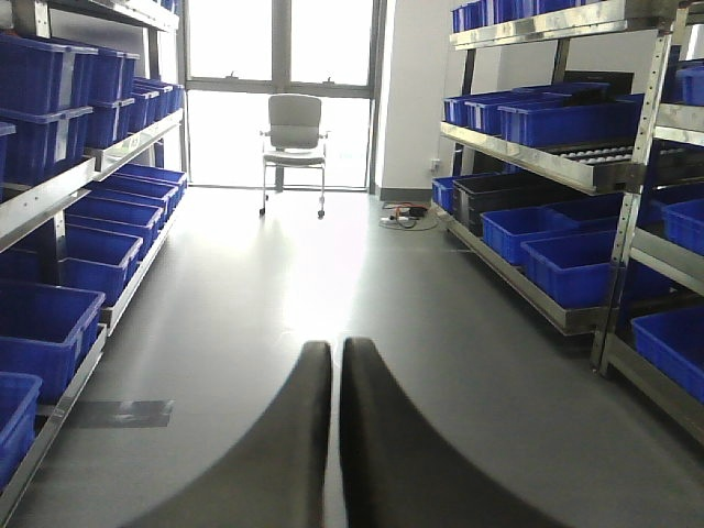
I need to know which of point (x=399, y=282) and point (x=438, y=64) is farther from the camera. point (x=438, y=64)
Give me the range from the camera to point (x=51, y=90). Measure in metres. about 1.18 m
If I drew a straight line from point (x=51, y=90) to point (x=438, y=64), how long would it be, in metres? about 3.74 m
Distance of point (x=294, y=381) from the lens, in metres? about 0.09 m
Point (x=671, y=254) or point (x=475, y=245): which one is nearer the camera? point (x=671, y=254)
